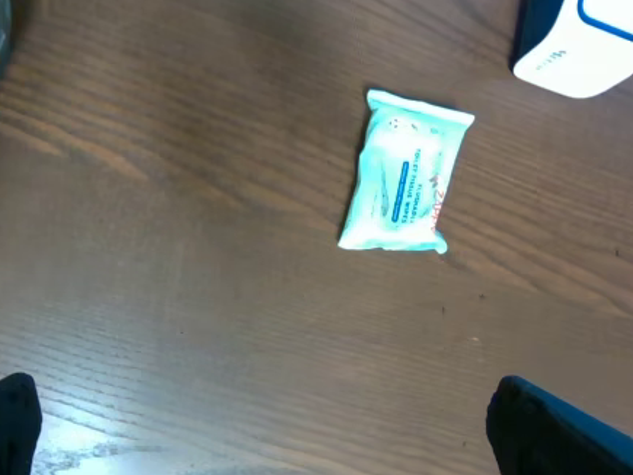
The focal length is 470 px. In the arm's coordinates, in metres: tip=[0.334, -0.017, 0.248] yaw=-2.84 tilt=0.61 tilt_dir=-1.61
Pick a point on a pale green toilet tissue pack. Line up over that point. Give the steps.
Pale green toilet tissue pack: pixel (418, 130)
Where the gripper would land: (177, 320)
Error right in the image ~ 0.178 m
Error up in the image ~ 0.147 m
Image right, in the arm's axes = (cos(yaw), sin(yaw)) = (cos(-2.84), sin(-2.84)) = (-0.955, -0.297)
Image up, in the arm's axes = (-sin(yaw), cos(yaw)) = (0.297, -0.955)
Move = error right * image right + error up * image up = 0.178 * (-0.955, -0.297) + 0.147 * (0.297, -0.955) = (-0.126, -0.193) m
New position = tip + move = (0.334, -0.017) + (-0.126, -0.193) = (0.208, -0.210) m
Length of the move = sqrt((-0.126)**2 + (-0.193)**2) = 0.230 m
Lined up before the move (within 0.02 m)? 0.230 >= 0.02, so no
